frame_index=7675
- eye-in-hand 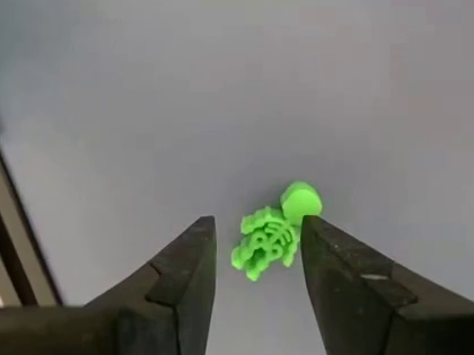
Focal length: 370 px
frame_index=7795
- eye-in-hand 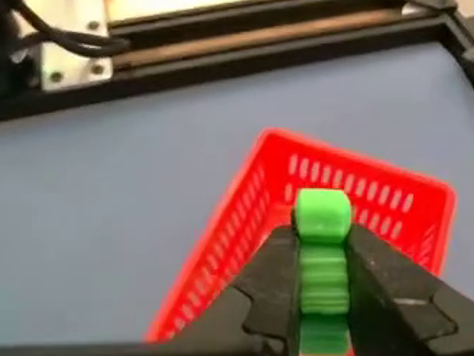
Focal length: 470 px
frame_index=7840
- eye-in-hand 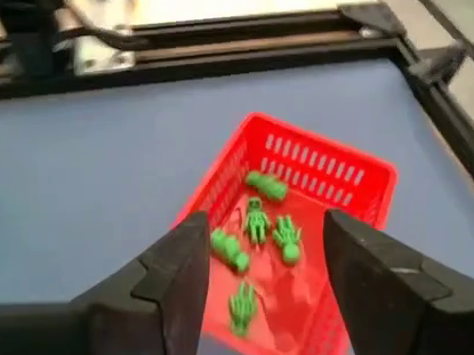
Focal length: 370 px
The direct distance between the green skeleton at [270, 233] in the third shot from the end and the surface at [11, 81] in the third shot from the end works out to 0.095 meters.
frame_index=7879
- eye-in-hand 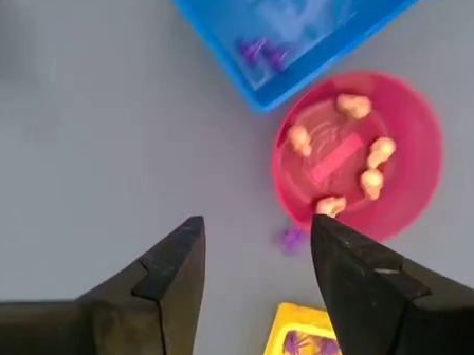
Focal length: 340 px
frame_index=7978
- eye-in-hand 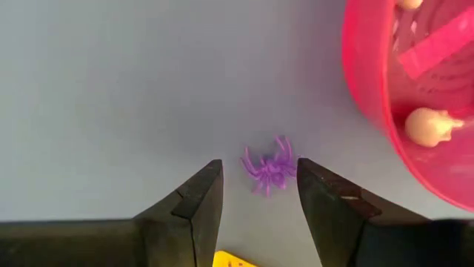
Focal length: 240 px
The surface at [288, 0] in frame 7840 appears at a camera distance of 0.478 meters.
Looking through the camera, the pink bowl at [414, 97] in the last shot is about 0.107 meters away.
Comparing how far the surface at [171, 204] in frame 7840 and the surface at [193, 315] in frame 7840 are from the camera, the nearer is the surface at [193, 315] in frame 7840.
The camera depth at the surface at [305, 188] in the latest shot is 0.094 meters.
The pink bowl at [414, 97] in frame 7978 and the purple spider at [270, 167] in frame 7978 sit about 0.073 meters from each other.
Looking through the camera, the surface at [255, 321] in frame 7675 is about 0.133 meters away.
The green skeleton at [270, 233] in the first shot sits 0.119 meters from the camera.
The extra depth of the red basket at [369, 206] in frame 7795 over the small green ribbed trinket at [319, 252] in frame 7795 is 0.178 meters.
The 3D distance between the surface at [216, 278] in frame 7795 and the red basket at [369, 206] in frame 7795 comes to 0.100 meters.
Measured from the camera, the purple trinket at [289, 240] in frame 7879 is 0.284 meters away.
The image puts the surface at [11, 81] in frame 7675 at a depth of 0.112 meters.
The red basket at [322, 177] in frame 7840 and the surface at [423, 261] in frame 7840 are 0.217 meters apart.
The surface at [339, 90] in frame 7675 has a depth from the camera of 0.114 meters.
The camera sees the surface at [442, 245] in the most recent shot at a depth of 0.039 meters.
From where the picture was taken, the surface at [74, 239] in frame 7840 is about 0.277 meters away.
